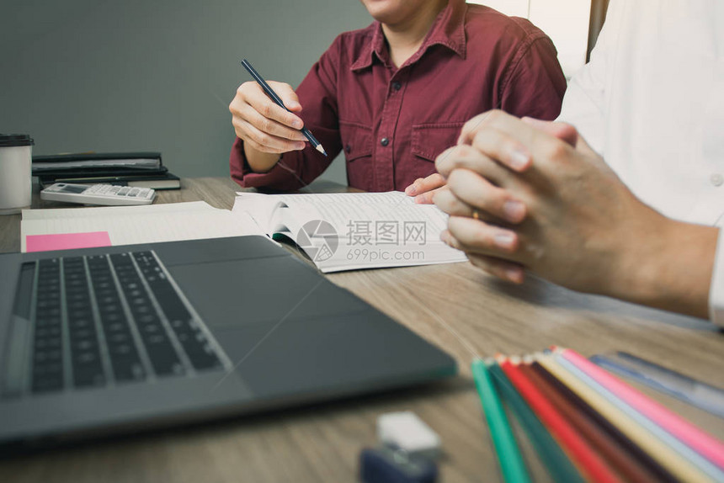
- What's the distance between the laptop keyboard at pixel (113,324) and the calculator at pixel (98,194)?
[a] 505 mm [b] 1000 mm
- a
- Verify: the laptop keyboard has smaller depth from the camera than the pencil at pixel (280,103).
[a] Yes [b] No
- a
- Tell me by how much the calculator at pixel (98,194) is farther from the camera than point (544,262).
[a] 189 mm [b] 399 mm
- b
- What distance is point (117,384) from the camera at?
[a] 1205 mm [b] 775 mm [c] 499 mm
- c
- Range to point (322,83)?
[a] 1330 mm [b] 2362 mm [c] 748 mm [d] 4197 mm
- a
